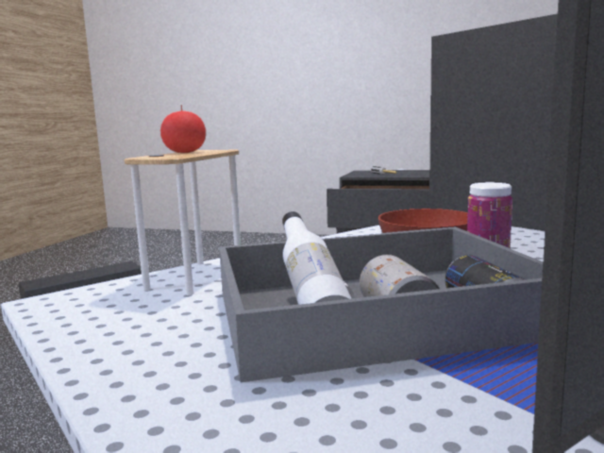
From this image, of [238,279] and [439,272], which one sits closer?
[238,279]

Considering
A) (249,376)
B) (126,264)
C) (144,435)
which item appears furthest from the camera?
(126,264)

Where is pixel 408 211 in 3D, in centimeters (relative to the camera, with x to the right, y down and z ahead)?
(21.8, -3.0, 108.2)

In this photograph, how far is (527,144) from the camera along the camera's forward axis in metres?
1.173

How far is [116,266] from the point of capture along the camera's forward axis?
107.74 inches

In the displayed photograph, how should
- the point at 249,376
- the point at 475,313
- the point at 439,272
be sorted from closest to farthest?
the point at 249,376, the point at 475,313, the point at 439,272

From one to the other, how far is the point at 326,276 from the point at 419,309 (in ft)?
0.366

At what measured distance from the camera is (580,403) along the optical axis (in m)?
0.254

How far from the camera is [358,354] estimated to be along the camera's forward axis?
57.0 centimetres

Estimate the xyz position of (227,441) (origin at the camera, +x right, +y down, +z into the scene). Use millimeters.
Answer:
(-63, 183, 449)

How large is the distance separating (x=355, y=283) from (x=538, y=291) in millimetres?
307

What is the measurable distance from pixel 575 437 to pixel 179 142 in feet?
2.414

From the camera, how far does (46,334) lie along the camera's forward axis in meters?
0.694

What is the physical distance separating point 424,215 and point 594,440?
0.680 metres

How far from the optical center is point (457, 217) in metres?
1.046

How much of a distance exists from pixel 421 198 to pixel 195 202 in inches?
33.39

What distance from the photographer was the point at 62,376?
1.893ft

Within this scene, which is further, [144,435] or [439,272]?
[439,272]

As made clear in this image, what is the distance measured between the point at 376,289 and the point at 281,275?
21.4cm

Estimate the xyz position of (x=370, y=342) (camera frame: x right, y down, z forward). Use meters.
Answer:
(0.074, 0.125, 0.570)

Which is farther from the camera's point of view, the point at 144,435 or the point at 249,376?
the point at 249,376

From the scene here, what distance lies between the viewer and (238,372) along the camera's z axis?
0.566 meters

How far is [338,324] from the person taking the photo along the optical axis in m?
0.558
